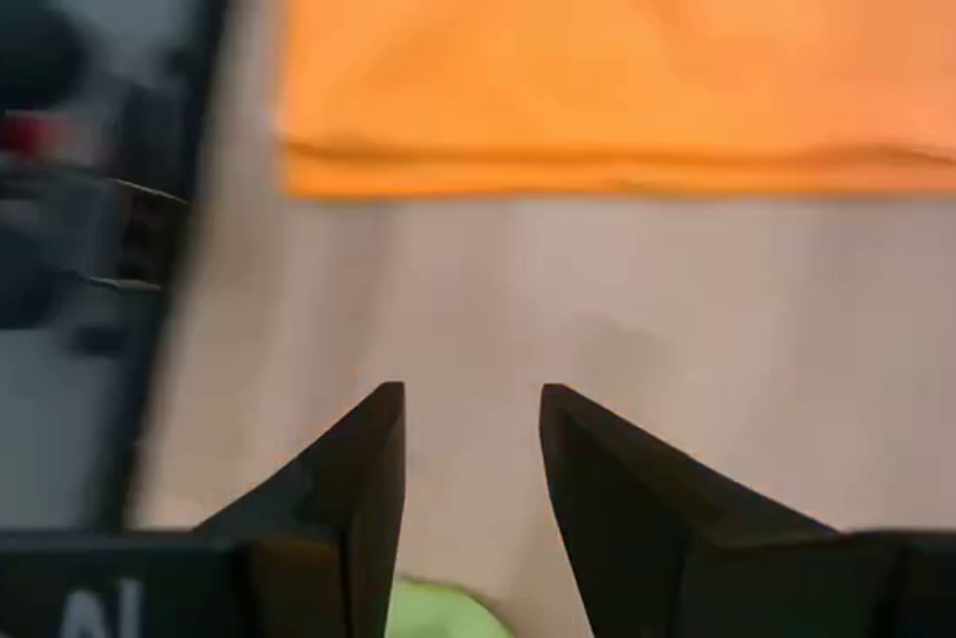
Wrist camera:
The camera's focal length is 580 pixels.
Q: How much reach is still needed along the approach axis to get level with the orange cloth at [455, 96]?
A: ~7.2 in.
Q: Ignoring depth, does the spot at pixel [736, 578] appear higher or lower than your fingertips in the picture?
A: Lower.
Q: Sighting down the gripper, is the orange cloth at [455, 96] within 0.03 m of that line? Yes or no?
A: No.
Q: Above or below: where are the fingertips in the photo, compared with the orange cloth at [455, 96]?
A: Below.
